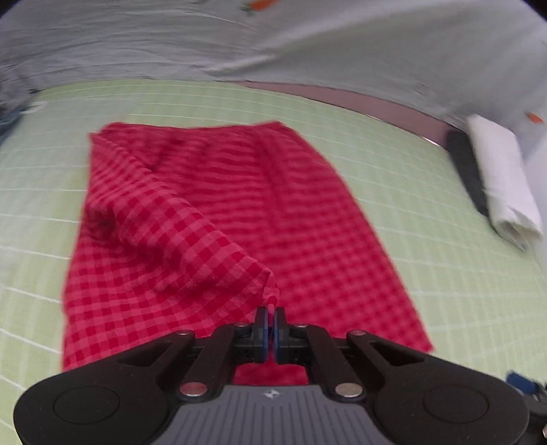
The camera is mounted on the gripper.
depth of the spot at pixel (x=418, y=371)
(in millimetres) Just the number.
57
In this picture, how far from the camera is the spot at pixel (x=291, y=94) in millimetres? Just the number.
546
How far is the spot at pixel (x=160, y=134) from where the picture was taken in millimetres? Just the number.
335
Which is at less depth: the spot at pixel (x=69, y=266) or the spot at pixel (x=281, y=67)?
spot at pixel (x=69, y=266)
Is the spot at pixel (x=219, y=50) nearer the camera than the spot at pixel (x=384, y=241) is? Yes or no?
no
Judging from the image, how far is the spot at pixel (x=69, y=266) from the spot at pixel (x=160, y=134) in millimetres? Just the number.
216
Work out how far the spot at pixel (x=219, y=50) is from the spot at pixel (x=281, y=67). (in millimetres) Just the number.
138
